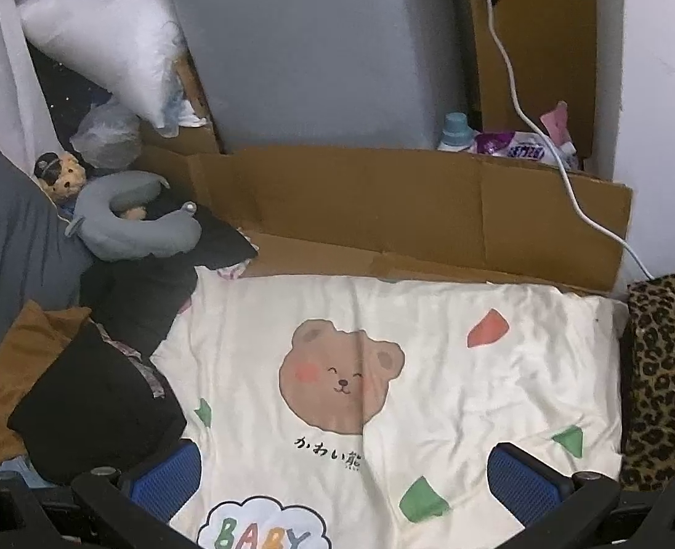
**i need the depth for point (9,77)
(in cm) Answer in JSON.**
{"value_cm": 72.9}

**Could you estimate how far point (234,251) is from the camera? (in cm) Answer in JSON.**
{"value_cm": 97.0}

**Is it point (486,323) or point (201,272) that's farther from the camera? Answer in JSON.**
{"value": "point (201,272)"}

